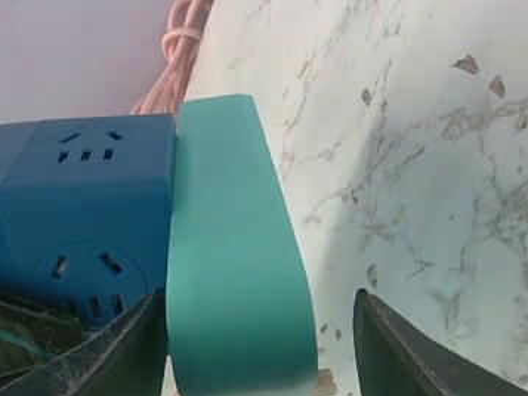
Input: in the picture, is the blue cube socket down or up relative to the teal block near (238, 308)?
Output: up
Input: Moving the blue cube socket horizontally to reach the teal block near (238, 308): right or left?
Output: right
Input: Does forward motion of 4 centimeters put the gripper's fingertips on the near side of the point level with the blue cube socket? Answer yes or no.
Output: no
